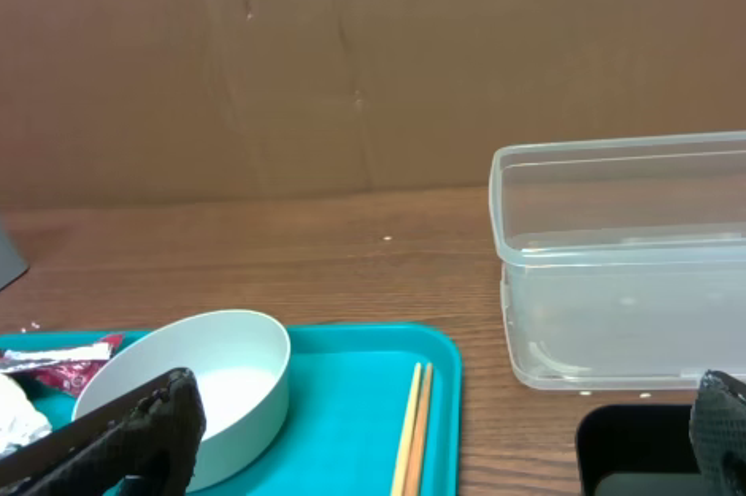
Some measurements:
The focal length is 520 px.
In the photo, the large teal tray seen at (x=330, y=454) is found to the left of the gripper.
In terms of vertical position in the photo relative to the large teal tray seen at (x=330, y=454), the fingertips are further up.
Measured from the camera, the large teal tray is 30.4 cm away.
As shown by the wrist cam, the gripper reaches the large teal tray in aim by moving down.
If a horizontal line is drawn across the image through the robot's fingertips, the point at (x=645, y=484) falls below it.
